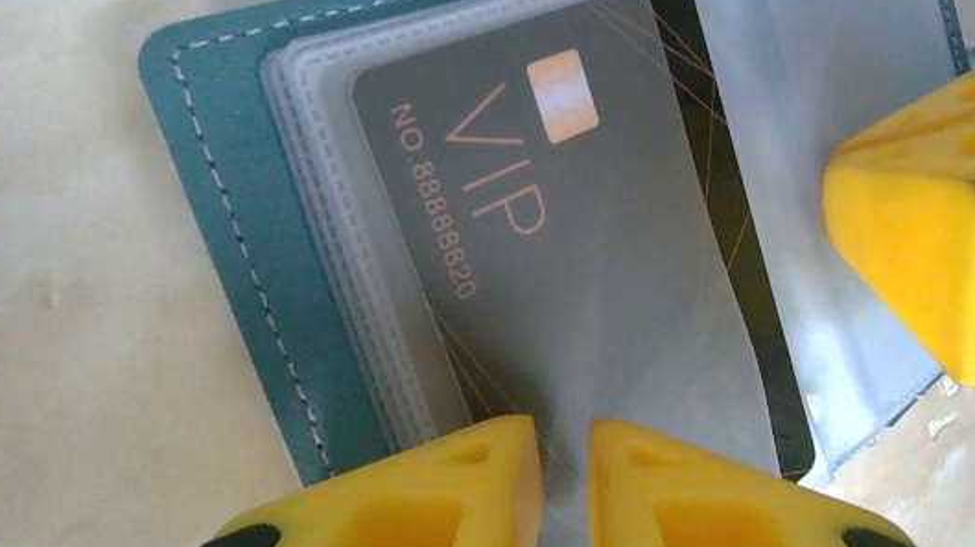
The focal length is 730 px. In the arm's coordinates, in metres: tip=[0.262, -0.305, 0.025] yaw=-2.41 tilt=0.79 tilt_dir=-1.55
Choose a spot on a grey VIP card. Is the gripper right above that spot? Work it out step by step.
Grey VIP card: at (564, 277)
Spot straight below the gripper: (543, 449)
Error right in the image ≈ 0.001 m
Error up in the image ≈ 0.023 m
Image right, in the arm's axes = (cos(yaw), sin(yaw)) = (cos(-2.41), sin(-2.41)) = (-0.744, -0.668)
Image up, in the arm's axes = (-sin(yaw), cos(yaw)) = (0.668, -0.744)
Move = error right × image right + error up × image up = 0.001 × (-0.744, -0.668) + 0.023 × (0.668, -0.744) = (0.015, -0.018) m
Goal = tip + move = (0.262, -0.305) + (0.015, -0.018) = (0.277, -0.323) m
Distance to move = √(0.015² + (-0.018)²) = 0.023 m
Lined up (within 0.02 m)? 0.023 ≥ 0.02, so no
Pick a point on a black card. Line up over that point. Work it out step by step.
Black card: at (712, 185)
Spot straight below the gripper: (543, 449)
Error right in the image ≈ 0.028 m
Error up in the image ≈ 0.038 m
Image right, in the arm's axes = (cos(yaw), sin(yaw)) = (cos(-2.41), sin(-2.41)) = (-0.744, -0.668)
Image up, in the arm's axes = (-sin(yaw), cos(yaw)) = (0.668, -0.744)
Move = error right × image right + error up × image up = 0.028 × (-0.744, -0.668) + 0.038 × (0.668, -0.744) = (0.005, -0.047) m
Goal = tip + move = (0.262, -0.305) + (0.005, -0.047) = (0.267, -0.352) m
Distance to move = √(0.005² + (-0.047)²) = 0.047 m
Lined up before the move (within 0.02 m)? 0.047 ≥ 0.02, so no
